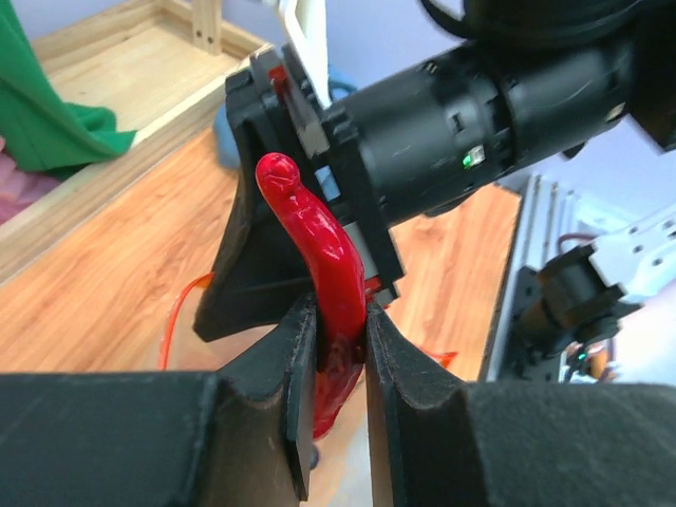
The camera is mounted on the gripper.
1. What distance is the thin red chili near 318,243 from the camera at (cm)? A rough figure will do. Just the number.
11
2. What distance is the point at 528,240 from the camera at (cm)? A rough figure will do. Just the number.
61
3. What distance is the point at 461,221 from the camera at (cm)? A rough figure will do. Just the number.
60
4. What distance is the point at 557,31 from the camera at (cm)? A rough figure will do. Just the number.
12
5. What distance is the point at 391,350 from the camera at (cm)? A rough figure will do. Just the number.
10
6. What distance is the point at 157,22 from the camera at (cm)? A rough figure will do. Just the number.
71
